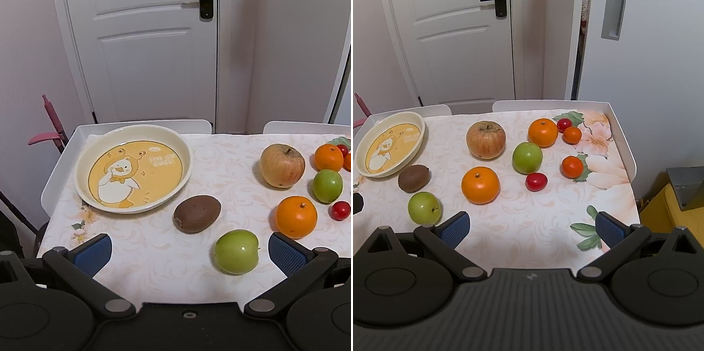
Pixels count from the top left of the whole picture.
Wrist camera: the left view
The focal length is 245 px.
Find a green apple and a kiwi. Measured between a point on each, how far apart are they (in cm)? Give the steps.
Green apple: pixel (236, 255), depth ≈ 26.9 cm
Kiwi: pixel (197, 214), depth ≈ 32.2 cm
Offset in the image plane ≈ 6.0 cm
Depth offset = 32.2 - 26.9 = 5.3 cm
Total distance = √(offset in the image plane² + depth offset²) = √(6.0² + 5.3²) = 8.0 cm
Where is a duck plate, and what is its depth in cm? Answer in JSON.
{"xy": [88, 157], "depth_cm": 42.0}
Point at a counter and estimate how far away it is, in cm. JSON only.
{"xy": [226, 156], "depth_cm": 44.3}
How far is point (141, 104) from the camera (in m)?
1.410
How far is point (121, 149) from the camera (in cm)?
45.8
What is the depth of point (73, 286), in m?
0.067
